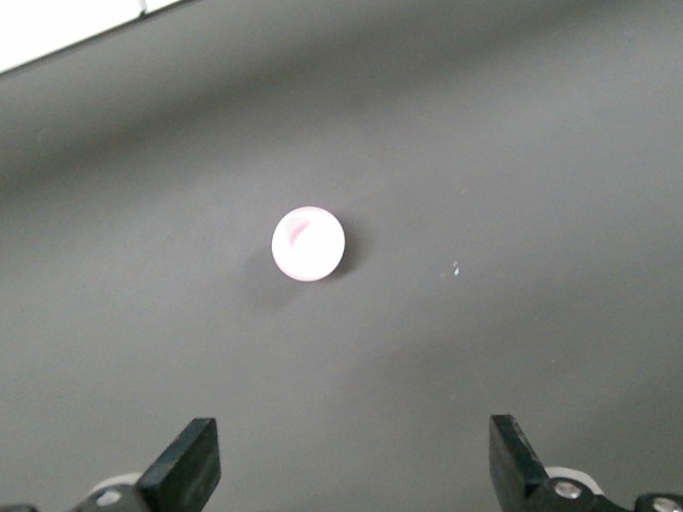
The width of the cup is 80mm.
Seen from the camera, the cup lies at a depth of 541mm.
